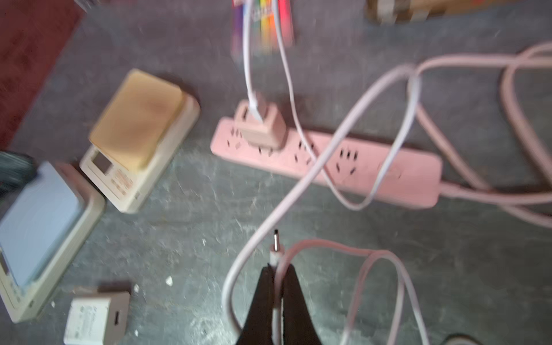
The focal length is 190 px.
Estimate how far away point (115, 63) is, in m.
0.39
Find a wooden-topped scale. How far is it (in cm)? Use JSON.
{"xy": [140, 134], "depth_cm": 26.5}
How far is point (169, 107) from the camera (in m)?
0.26
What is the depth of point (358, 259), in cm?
18.5
